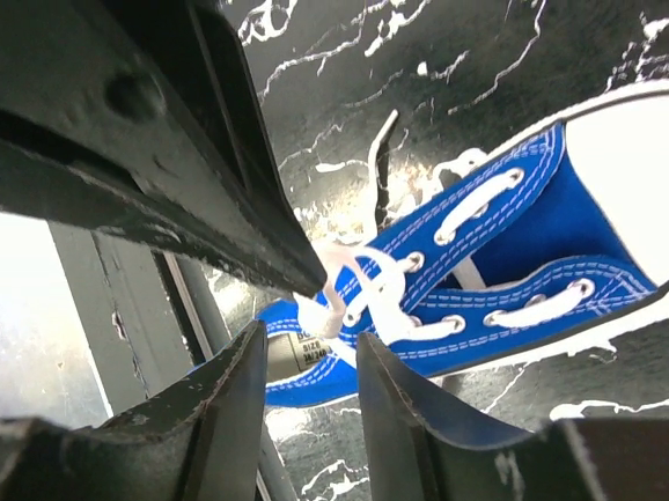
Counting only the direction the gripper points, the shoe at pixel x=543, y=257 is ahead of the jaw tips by 0.037 m.
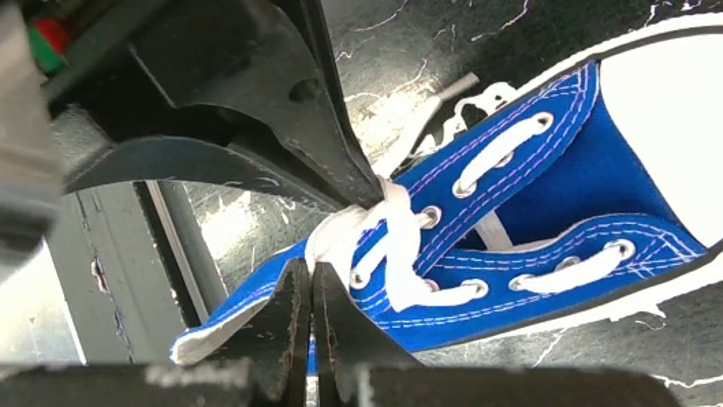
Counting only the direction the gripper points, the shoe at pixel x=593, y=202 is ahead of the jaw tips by 0.031 m.
